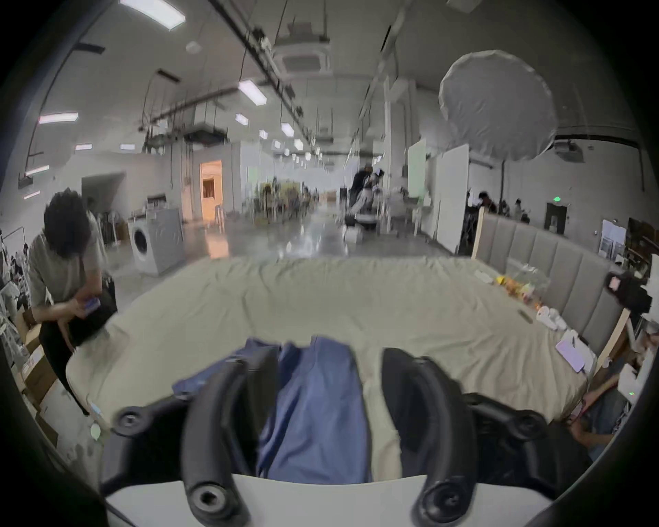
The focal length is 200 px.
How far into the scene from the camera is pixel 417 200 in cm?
362.2

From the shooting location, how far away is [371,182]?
3.895 m

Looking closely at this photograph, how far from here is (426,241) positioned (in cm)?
353.9

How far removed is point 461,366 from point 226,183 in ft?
25.041

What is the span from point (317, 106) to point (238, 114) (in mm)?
3048

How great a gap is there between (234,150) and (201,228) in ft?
10.400

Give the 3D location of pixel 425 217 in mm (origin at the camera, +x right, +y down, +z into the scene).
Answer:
(2132, -1043, 3931)

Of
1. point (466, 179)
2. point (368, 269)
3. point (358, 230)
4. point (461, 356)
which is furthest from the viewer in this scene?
point (358, 230)

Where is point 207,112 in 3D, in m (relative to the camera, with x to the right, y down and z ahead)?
(-4.349, -5.397, 4.608)

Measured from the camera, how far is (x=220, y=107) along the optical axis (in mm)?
4798

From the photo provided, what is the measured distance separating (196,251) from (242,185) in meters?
4.138

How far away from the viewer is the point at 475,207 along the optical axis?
3138 mm

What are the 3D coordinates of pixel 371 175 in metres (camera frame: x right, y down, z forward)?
(0.902, -1.903, 3.851)

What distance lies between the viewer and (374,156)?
6562 millimetres

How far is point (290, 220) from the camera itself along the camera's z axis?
5.494m

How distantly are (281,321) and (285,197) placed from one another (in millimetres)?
6159

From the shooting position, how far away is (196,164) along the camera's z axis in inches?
218.61

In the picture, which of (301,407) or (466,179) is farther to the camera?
(466,179)

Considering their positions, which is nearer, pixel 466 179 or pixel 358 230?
pixel 466 179

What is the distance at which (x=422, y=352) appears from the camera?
45.3 centimetres

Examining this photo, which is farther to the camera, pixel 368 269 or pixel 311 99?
pixel 311 99

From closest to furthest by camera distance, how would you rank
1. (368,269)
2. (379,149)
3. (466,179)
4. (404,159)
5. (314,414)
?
1. (314,414)
2. (368,269)
3. (466,179)
4. (404,159)
5. (379,149)

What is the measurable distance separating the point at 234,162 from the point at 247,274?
269.87 inches
